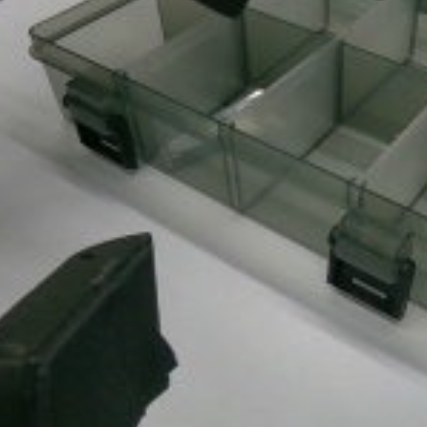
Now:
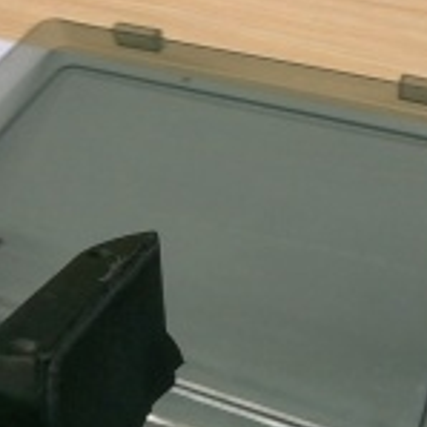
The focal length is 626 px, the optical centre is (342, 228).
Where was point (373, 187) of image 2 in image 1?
out of view
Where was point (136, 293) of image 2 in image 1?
on the gripper
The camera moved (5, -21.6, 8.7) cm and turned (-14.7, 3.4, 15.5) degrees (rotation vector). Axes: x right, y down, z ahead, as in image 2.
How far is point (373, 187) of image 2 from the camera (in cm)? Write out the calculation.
Same point in image 1: out of view, so can't triangulate
Estimated depth ~ 21.0 cm
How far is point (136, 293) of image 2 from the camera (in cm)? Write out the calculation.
Same point in image 1: it moves with the camera, so can't triangulate
Estimated depth ~ 8.1 cm
